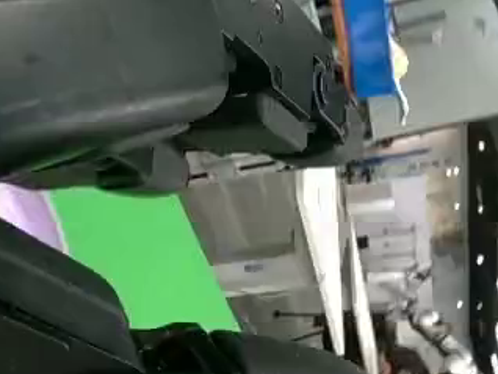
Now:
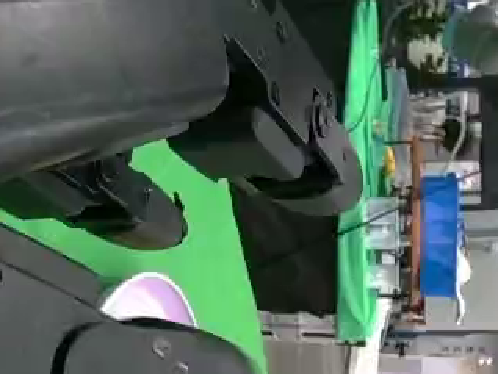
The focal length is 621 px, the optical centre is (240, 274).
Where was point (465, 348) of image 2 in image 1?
[431, 162]
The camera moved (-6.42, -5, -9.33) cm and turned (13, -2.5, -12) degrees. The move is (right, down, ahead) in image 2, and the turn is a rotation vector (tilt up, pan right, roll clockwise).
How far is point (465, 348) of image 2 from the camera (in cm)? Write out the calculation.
Match in image 1: (431, 162)
Lens distortion: small
Without the rotation = (431, 162) rotated by (-13, 2.5, 12) degrees = (464, 348)
Disparity in x = 464 - 465 = -1 px, too small to triangulate
Estimated depth ≈ 642.7 cm
